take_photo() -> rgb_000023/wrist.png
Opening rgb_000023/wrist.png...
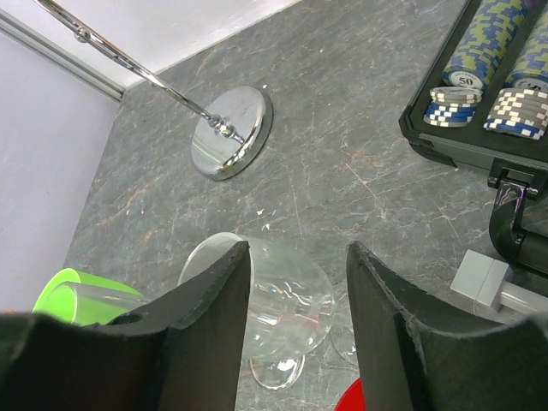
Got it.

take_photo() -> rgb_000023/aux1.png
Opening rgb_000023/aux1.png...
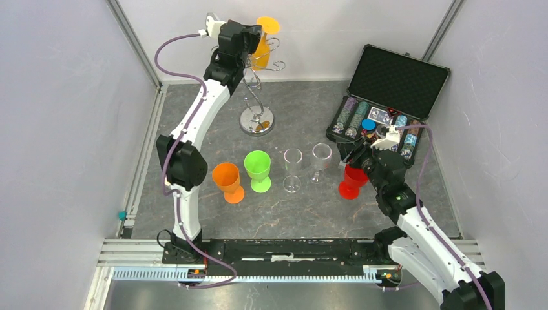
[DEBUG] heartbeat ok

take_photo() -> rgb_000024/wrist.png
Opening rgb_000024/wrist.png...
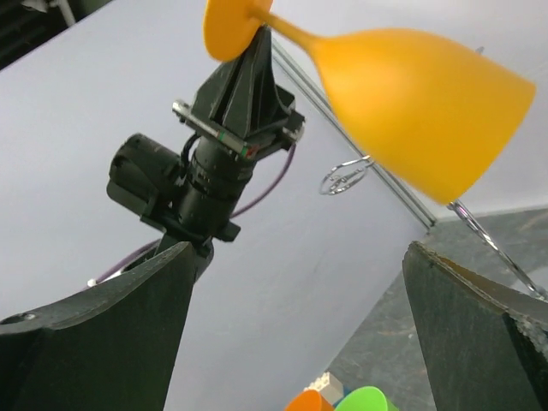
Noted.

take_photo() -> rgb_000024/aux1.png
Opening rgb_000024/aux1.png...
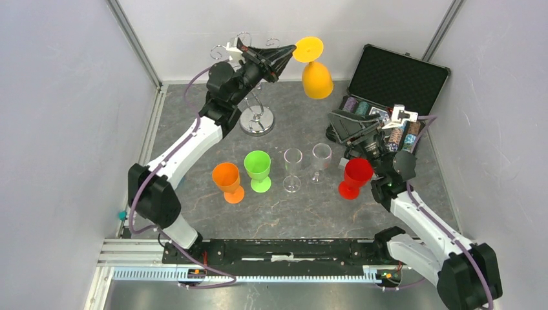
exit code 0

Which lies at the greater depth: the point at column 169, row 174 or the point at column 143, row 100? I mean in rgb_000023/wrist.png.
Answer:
point at column 143, row 100
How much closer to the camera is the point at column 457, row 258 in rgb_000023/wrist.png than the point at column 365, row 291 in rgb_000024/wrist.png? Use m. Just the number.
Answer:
0.646
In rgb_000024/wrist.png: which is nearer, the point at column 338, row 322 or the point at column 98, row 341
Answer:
point at column 98, row 341
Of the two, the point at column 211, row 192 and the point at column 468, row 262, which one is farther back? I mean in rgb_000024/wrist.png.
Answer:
point at column 468, row 262
